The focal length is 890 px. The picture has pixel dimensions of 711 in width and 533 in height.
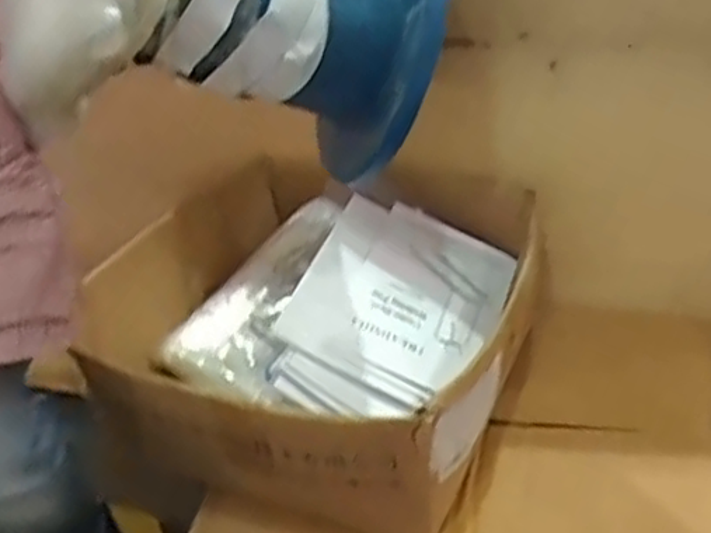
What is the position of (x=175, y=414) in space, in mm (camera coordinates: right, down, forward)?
(-144, 119, 719)

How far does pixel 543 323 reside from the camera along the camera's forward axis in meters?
0.922

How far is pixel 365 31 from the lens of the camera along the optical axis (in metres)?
0.691

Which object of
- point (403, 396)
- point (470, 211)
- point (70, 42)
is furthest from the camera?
point (470, 211)

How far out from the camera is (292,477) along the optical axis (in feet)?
2.364

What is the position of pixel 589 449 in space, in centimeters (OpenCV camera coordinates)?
(21.4, 16.7, 80.5)

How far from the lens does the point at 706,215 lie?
3.589ft

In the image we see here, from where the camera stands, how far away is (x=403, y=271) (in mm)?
848

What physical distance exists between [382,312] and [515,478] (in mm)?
192

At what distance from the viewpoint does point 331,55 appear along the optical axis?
71.3 centimetres

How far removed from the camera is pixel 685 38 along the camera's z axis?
77.5cm

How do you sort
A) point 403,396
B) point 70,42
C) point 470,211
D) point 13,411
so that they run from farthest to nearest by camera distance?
point 470,211, point 403,396, point 13,411, point 70,42

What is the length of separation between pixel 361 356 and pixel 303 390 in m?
0.059

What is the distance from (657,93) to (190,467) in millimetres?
575

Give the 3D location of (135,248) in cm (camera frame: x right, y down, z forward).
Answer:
(-21.9, -1.7, 89.3)

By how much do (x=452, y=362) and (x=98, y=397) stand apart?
31.1 centimetres

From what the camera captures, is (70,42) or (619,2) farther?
(619,2)

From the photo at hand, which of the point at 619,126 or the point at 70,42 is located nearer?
the point at 70,42

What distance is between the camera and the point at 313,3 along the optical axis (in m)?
0.658

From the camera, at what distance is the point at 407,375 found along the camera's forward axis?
0.764 m

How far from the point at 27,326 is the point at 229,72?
0.240 meters

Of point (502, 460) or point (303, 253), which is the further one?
point (303, 253)

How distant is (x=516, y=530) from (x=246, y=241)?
0.462 m
